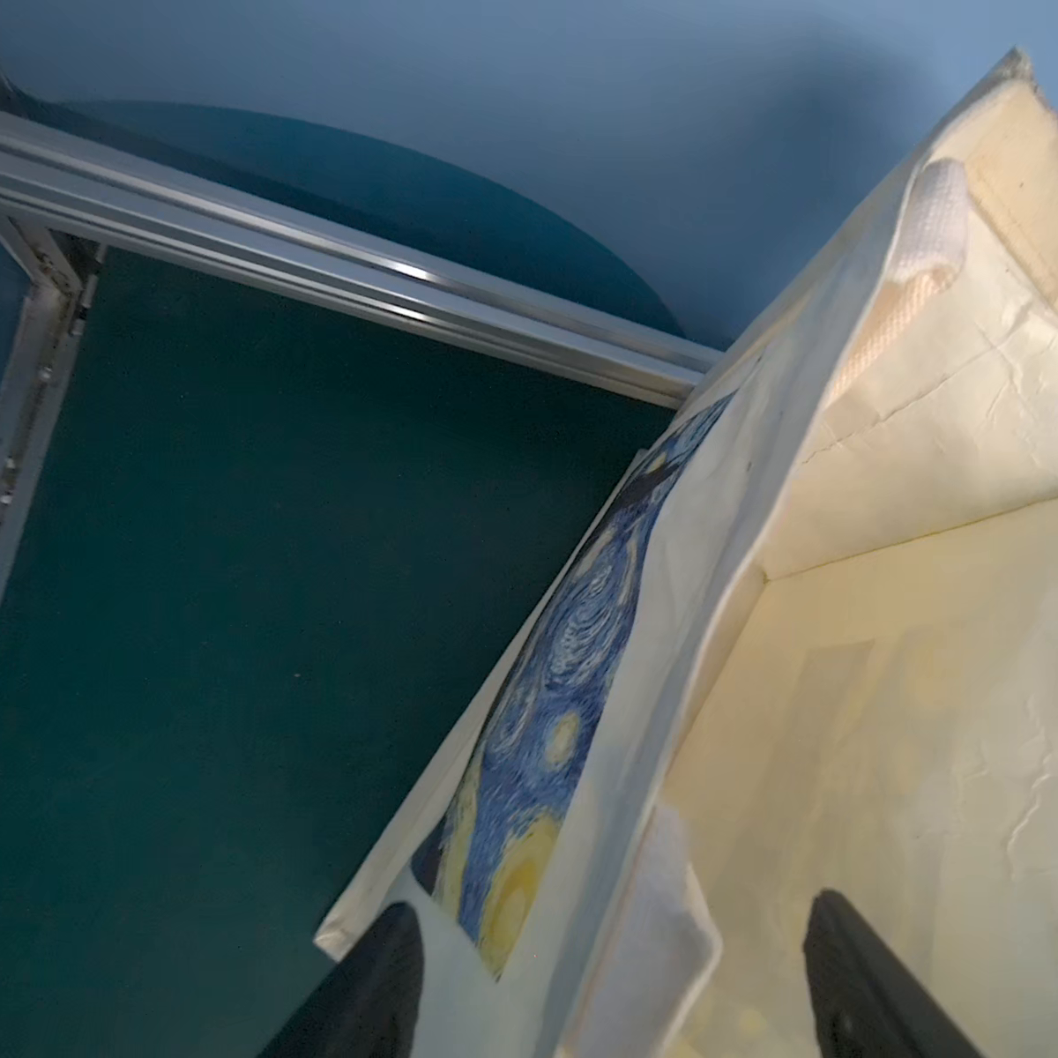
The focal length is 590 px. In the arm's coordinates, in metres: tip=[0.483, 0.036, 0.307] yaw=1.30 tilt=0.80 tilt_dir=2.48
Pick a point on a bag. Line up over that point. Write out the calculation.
Bag: pixel (896, 626)
Where the gripper would land: (443, 761)
Gap right in the picture ~ 0.221 m
Gap up in the picture ~ 0.065 m
Picture right, in the arm's axes = (cos(yaw), sin(yaw)) = (cos(1.30), sin(1.30)) = (0.267, 0.964)
Picture up, in the arm's axes = (-sin(yaw), cos(yaw)) = (-0.964, 0.267)
Move = gap right * picture right + gap up * picture up = 0.221 * (0.267, 0.964) + 0.065 * (-0.964, 0.267) = (-0.004, 0.230) m
Target = tip + move = (0.483, 0.036) + (-0.004, 0.230) = (0.479, 0.266) m
Distance to move = sqrt((-0.004)**2 + 0.230**2) = 0.230 m
Lined up before moving (within 0.02 m)? 0.230 >= 0.02, so no
